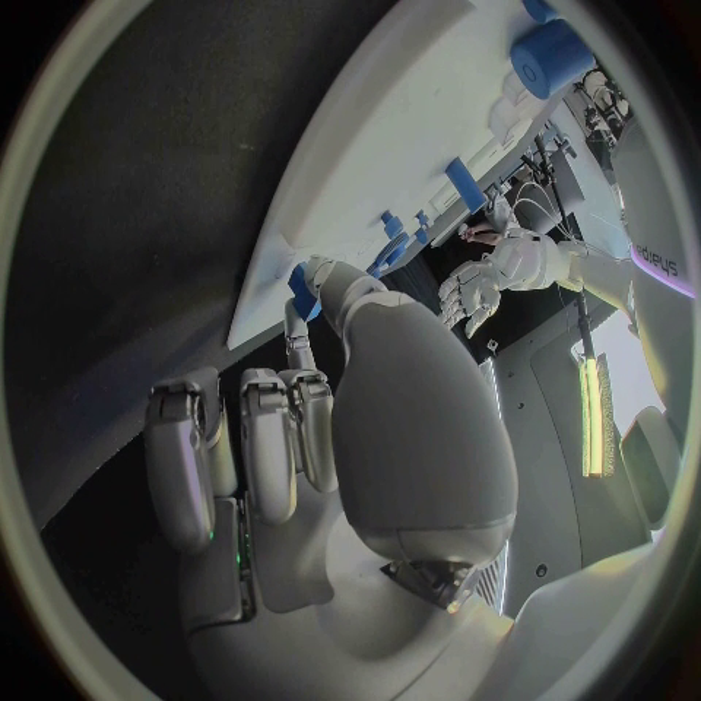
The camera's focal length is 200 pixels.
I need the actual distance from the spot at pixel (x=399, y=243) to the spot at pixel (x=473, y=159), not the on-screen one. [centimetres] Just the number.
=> 13.8
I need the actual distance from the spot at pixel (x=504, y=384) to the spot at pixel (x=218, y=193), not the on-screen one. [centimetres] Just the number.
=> 295.5
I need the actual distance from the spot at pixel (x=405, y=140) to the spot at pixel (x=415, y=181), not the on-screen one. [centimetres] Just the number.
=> 5.7
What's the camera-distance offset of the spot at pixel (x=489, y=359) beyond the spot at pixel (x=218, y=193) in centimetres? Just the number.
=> 251.3
